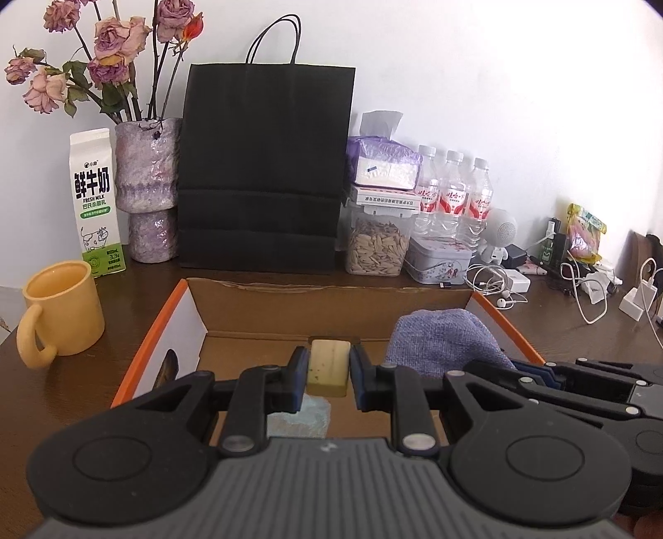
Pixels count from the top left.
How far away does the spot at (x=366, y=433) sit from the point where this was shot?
23.3 centimeters.
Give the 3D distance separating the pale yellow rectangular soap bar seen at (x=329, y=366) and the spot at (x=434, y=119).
54.8 centimeters.
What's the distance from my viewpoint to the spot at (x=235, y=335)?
32.3 centimeters.
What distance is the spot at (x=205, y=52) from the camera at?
41.0 centimeters.
